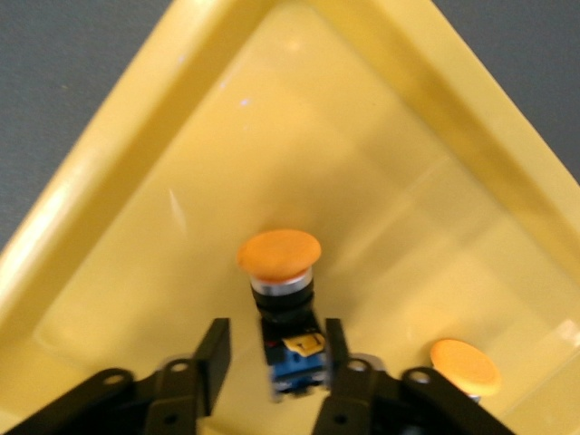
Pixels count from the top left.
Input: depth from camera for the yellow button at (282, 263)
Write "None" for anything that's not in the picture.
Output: About 14.4 centimetres.
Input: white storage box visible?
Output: No.
